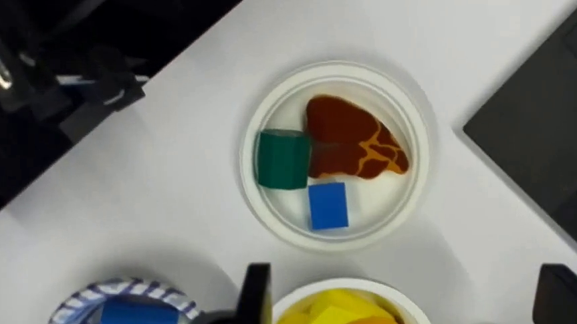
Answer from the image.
Which has the narrower real-world width, the white bowl at <382, 196> or the blue block at <328, 203>?

blue block

To reach the blue block at <328, 203>, which vertical direction in the picture must the green block at <283, 153> travel?

down

Would the green block at <283, 153> be narrow enough to fit between fingers spread 8 cm apart?

Yes.

Tell me whether the white bowl at <382, 196> is left or right of the green block at <283, 153> in the image.

right

